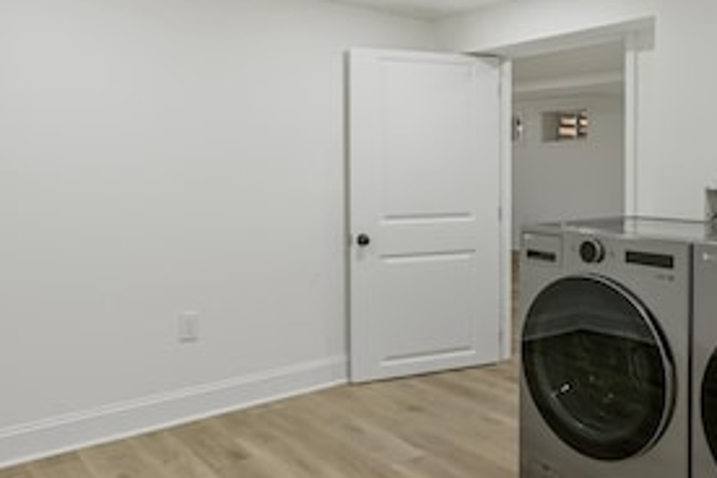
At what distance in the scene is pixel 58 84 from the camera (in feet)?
10.0

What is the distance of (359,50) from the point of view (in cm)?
371

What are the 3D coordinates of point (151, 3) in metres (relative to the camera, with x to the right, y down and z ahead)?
(-0.96, -1.14, 3.23)

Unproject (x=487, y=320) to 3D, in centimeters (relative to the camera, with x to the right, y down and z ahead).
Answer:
(85, 51, 414)

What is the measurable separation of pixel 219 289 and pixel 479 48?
205 cm

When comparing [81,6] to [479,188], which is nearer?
[81,6]

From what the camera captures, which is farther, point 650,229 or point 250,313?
point 250,313

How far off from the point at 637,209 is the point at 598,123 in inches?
208

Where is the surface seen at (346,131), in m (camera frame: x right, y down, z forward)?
(-0.04, -0.64, 3.82)

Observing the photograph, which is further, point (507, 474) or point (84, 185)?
point (84, 185)

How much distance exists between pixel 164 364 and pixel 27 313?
0.66 meters

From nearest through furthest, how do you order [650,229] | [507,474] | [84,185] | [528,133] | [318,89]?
[650,229] < [507,474] < [84,185] < [318,89] < [528,133]

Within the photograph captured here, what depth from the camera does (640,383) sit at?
6.62ft

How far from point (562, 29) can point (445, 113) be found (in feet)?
2.94

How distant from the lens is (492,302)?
415 cm

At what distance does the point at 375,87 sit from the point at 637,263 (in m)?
2.16

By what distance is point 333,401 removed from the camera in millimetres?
3647

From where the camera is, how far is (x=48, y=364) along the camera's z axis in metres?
3.15

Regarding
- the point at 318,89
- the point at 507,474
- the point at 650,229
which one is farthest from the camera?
the point at 318,89

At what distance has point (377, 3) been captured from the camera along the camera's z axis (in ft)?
12.5

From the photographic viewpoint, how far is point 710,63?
261cm

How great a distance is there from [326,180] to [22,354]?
1.65 metres

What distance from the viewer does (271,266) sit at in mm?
3691
